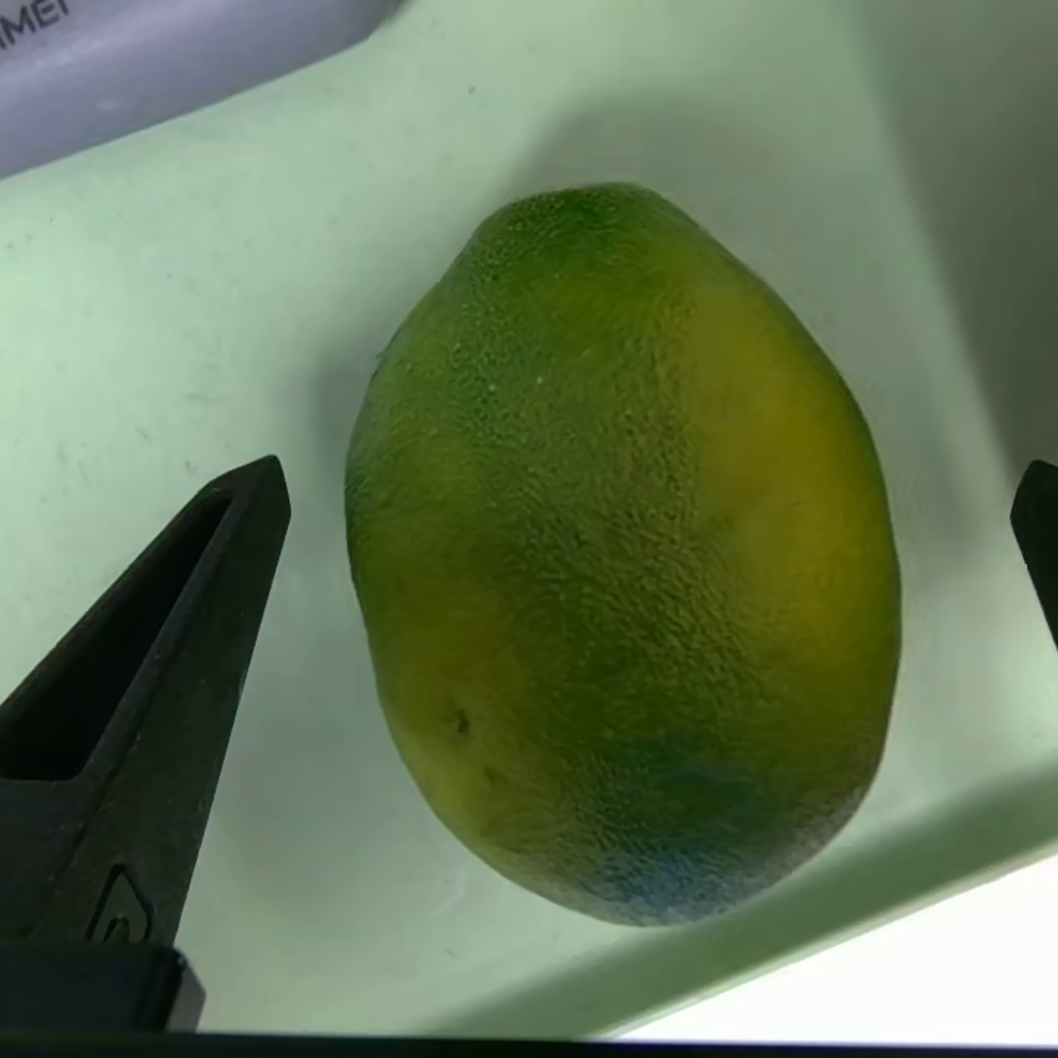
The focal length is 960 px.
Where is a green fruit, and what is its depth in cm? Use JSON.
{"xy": [625, 560], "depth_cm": 9.0}
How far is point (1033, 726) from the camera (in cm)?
16.7
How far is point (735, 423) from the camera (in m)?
0.09
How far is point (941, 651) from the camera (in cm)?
16.2
